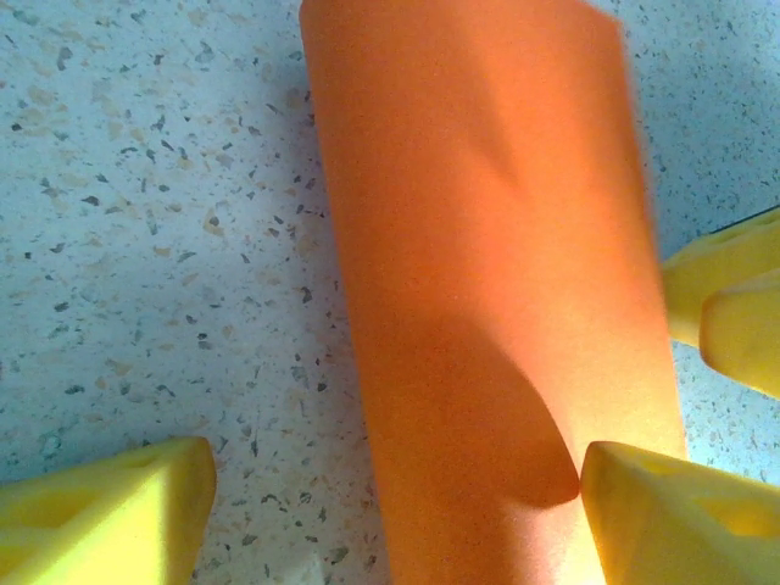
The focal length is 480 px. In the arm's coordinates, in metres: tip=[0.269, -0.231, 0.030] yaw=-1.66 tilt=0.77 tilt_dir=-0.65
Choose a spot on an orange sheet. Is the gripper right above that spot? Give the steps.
Orange sheet: at (480, 152)
Going straight down, the gripper lands at: (396, 466)
Offset right in the image ≈ 0.006 m
Offset up in the image ≈ 0.057 m
Image right, in the arm's axes = (cos(yaw), sin(yaw)) = (cos(-1.66), sin(-1.66)) = (-0.089, -0.996)
Image up, in the arm's axes = (-sin(yaw), cos(yaw)) = (0.996, -0.089)
Move = offset right × image right + offset up × image up = 0.006 × (-0.089, -0.996) + 0.057 × (0.996, -0.089) = (0.056, -0.011) m
New position = tip + move = (0.269, -0.231) + (0.056, -0.011) = (0.325, -0.242) m
Length of the move = √(0.056² + (-0.011)²) = 0.057 m
Lined up (within 0.02 m)? 0.057 ≥ 0.02, so no
